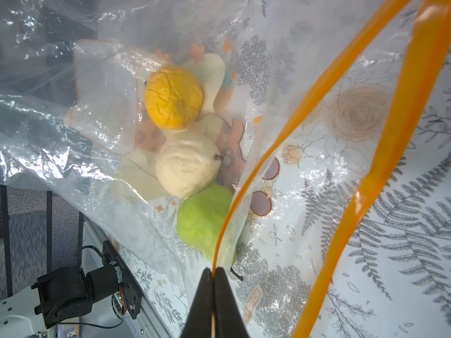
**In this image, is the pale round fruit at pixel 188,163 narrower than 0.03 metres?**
No.

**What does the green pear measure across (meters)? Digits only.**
0.047

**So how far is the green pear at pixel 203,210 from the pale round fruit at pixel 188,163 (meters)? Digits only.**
0.047

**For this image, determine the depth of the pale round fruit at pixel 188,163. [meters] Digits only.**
0.195

